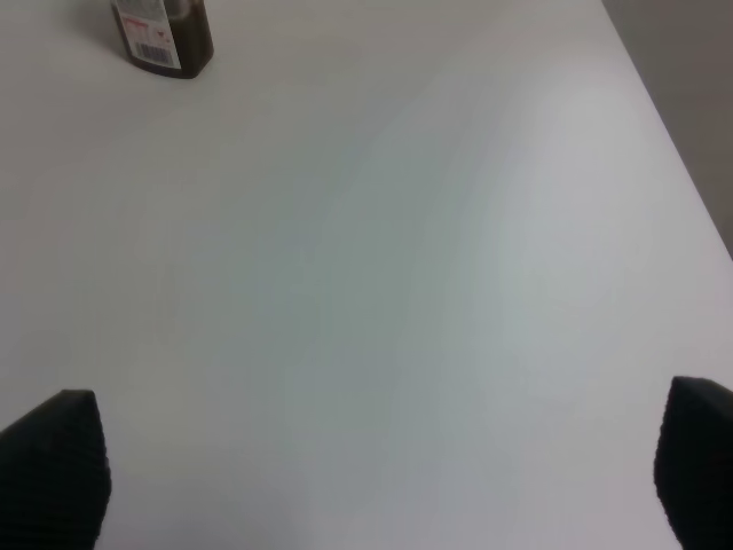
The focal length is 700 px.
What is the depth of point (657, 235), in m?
0.420
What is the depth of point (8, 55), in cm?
49.6
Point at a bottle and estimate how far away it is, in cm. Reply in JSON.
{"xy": [166, 34], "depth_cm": 46.7}
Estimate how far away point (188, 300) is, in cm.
37.4
